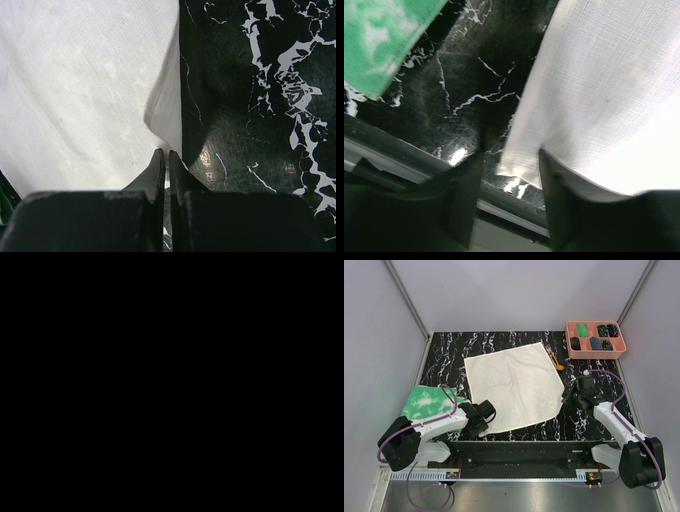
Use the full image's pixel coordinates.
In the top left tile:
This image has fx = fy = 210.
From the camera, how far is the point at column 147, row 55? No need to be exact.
about 20 cm
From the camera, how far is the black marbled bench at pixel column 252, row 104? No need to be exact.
about 18 cm
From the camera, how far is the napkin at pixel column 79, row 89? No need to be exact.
about 26 cm
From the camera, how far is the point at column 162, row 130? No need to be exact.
about 18 cm
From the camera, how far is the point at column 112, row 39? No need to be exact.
about 21 cm
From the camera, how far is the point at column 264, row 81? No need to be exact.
about 17 cm
